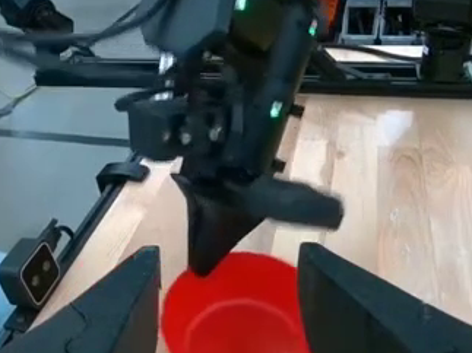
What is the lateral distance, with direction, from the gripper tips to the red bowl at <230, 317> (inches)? right 1.2
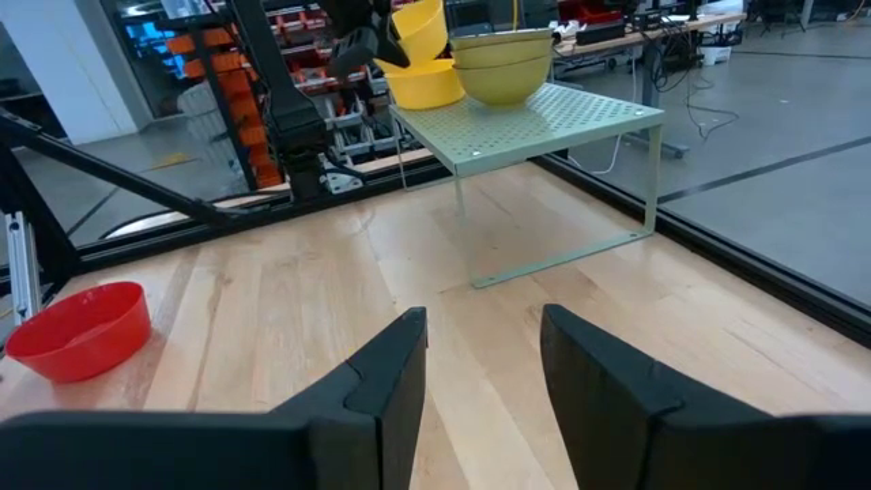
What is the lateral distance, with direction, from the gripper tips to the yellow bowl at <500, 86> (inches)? right 2.4
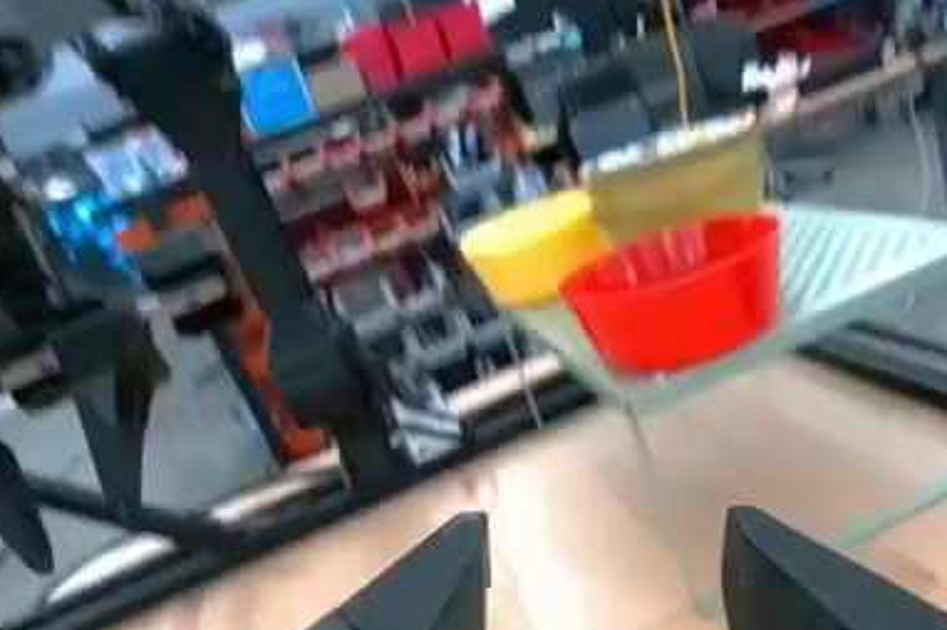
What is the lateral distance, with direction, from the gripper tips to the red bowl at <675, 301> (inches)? right 2.4
